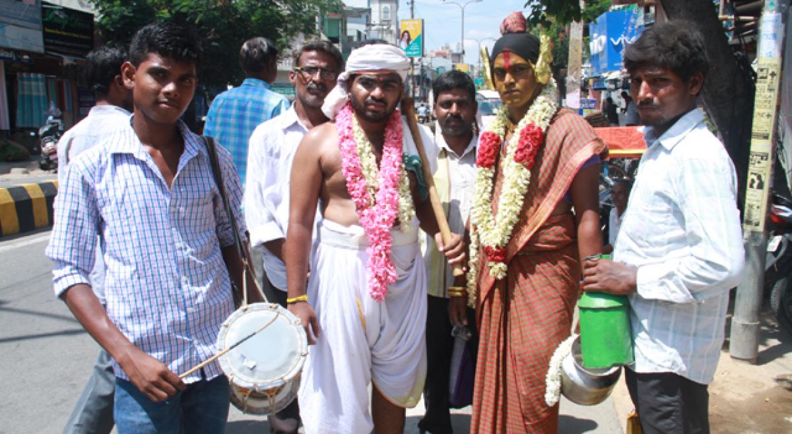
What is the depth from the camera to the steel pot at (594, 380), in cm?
234.6
